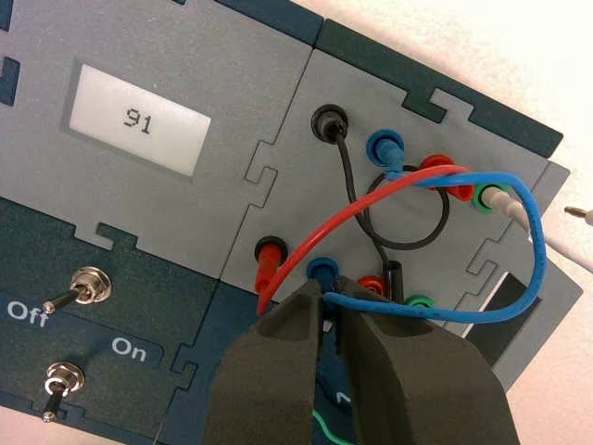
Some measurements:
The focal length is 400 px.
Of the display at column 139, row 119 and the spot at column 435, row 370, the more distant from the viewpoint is the display at column 139, row 119.
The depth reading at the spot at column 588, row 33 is 212 millimeters.
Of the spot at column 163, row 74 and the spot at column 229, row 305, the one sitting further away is the spot at column 229, row 305.
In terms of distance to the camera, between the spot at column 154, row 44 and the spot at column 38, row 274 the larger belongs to the spot at column 38, row 274.
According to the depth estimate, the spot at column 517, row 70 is 219 millimeters from the camera.
